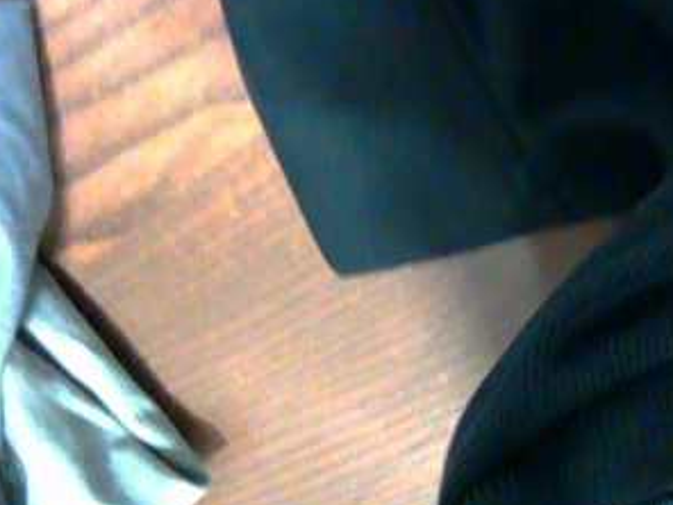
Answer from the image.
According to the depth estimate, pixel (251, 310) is 22.2cm from the camera.
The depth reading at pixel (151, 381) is 24.5cm.
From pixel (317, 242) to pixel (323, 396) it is 4.8cm.
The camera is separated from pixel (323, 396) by 21.8cm.
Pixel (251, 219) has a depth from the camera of 21.5cm.
